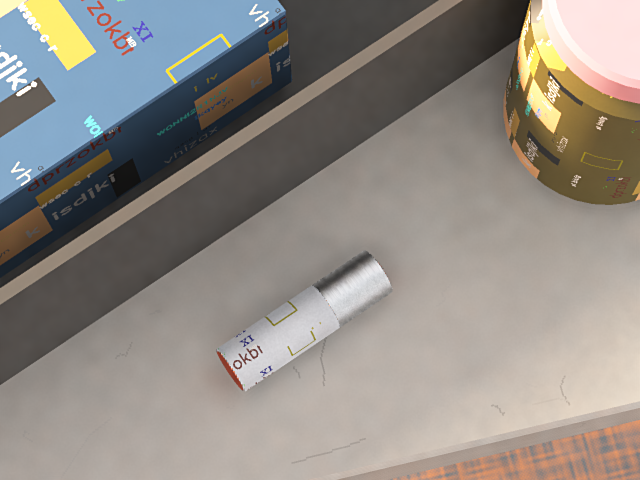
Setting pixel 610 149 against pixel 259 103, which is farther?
pixel 259 103

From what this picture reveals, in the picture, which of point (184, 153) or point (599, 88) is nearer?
point (599, 88)

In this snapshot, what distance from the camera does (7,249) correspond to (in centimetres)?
60.5

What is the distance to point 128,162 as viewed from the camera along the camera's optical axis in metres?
0.609

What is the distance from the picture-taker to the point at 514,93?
614 mm

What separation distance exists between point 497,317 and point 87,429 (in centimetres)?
15.3

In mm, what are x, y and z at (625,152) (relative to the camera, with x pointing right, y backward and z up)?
(104, -583, 30)

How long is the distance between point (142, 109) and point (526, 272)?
15.7 centimetres

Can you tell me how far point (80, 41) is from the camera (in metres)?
0.583

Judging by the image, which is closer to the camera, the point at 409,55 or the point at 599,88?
the point at 599,88

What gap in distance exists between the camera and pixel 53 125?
57.5 cm

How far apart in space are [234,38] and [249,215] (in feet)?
0.258

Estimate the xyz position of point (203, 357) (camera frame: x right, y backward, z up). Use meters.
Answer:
(-0.042, -0.620, -0.042)

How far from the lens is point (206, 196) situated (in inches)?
23.07

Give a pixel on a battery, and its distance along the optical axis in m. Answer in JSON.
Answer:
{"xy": [304, 320], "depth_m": 0.606}

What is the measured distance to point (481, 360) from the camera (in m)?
0.621

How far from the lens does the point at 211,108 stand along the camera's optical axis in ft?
2.019

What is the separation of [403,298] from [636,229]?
9.1 centimetres
